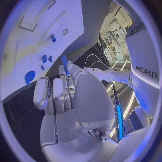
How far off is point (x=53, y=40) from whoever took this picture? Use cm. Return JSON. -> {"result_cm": 10.3}
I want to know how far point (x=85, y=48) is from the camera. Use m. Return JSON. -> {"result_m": 0.441}
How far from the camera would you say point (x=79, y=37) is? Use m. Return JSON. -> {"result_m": 0.213}
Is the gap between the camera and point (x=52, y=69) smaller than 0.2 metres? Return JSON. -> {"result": false}
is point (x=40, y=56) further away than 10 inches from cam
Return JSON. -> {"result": false}
